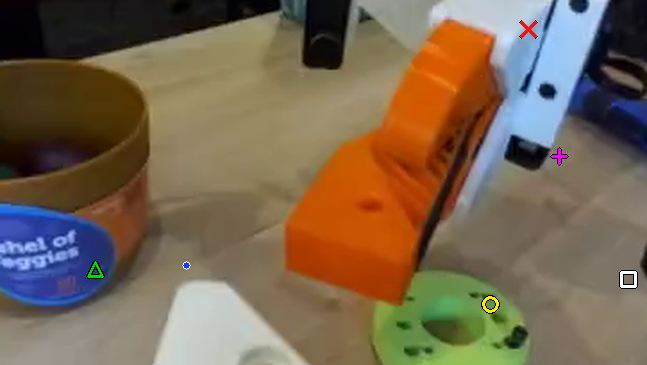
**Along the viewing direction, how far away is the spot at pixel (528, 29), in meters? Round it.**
The spot at pixel (528, 29) sits about 0.24 m away.

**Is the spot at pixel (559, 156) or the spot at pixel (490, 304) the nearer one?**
The spot at pixel (490, 304) is the nearer one.

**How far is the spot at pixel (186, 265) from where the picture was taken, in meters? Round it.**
Looks like 0.42 m.

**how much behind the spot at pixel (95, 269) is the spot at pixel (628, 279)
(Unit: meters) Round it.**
I'd say 0.07 m.

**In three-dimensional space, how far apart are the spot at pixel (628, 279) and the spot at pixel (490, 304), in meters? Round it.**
Somewhere around 0.12 m.

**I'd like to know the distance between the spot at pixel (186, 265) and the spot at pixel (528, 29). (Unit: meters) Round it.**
My estimate is 0.26 m.

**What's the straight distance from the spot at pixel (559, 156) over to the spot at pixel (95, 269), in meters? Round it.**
Somewhere around 0.40 m.

